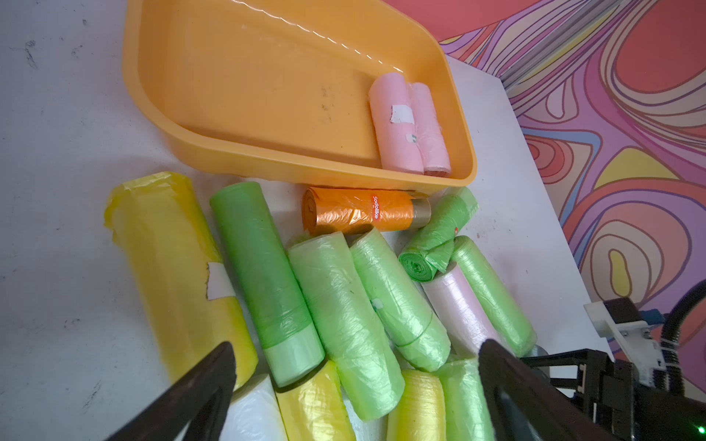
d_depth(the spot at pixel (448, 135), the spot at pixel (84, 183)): 17.3 cm.
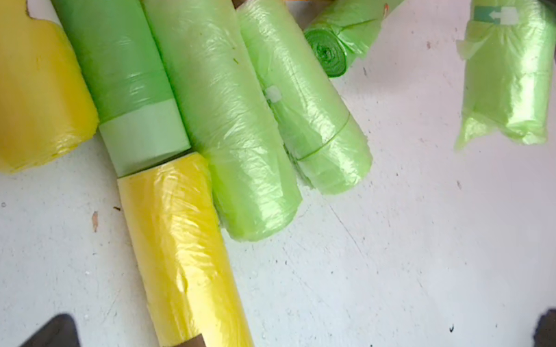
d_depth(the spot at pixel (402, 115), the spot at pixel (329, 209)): 6.4 cm.
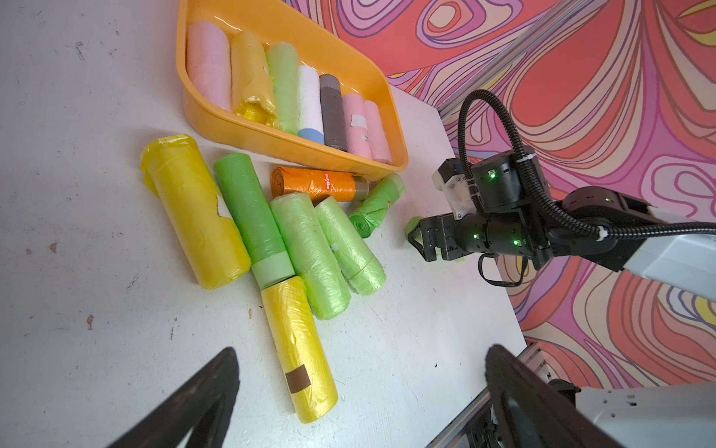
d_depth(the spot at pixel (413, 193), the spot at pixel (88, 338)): 36.3 cm.
